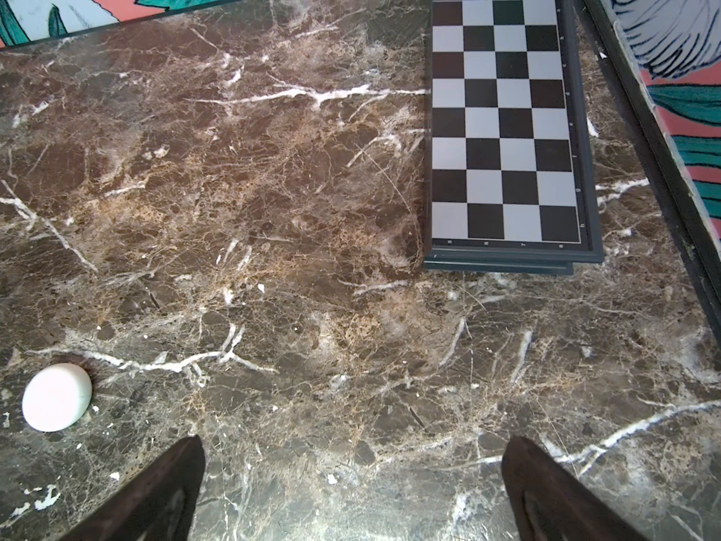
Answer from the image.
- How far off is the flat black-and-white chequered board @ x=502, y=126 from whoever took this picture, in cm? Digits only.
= 25.9
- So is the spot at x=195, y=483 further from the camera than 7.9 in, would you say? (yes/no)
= no
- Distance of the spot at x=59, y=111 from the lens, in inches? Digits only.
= 12.9
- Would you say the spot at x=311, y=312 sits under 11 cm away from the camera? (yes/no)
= no
